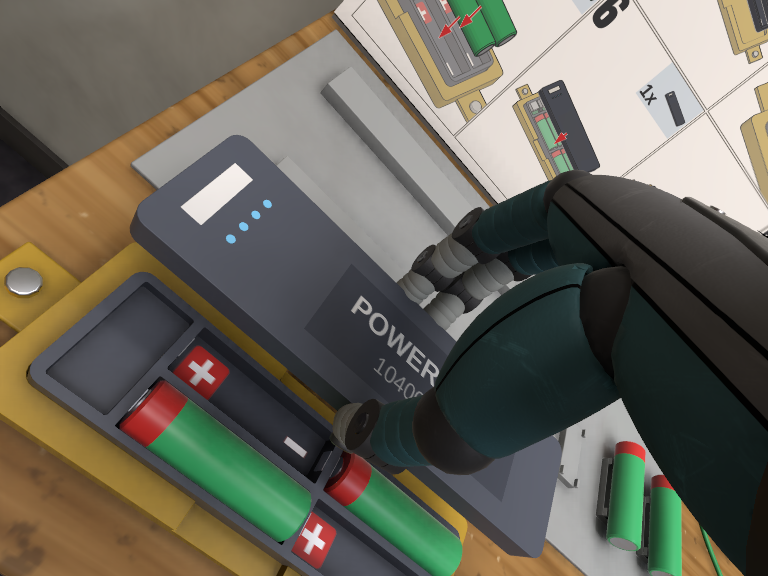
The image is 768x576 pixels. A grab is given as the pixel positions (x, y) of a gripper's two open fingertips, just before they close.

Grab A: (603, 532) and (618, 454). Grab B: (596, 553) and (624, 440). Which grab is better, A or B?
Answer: B

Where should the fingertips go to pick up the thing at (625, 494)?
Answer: [[609, 425], [612, 569]]

